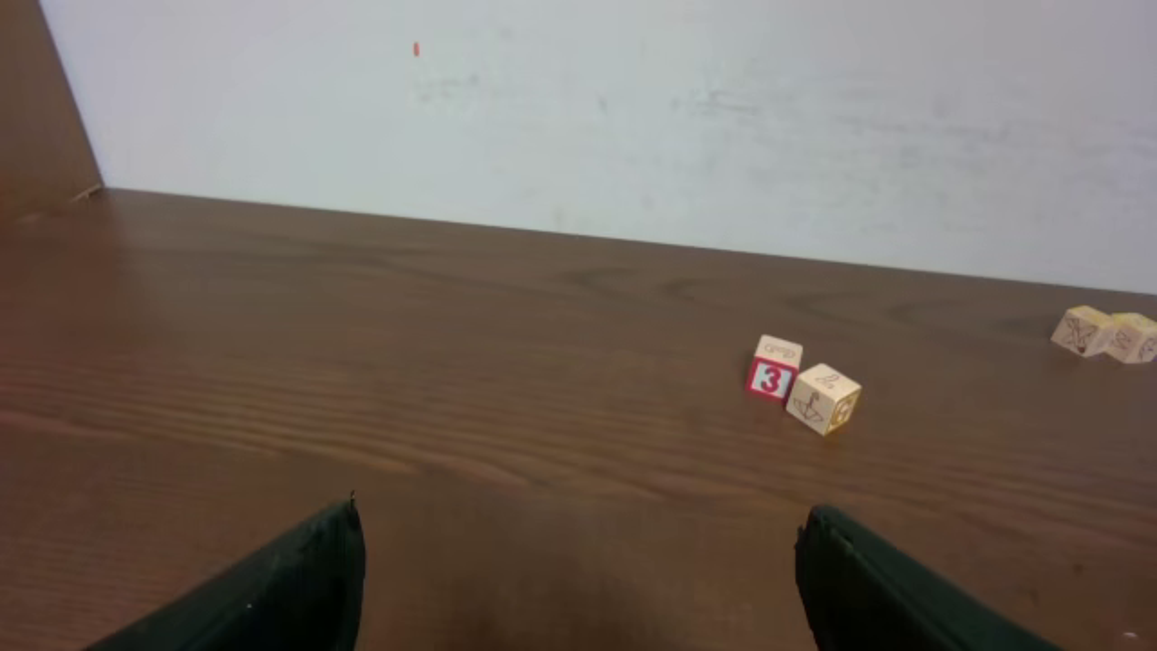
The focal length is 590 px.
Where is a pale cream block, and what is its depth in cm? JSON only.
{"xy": [1087, 326], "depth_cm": 48.0}
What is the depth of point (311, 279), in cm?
49.9
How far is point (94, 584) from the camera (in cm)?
25.2
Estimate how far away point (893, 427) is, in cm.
38.7
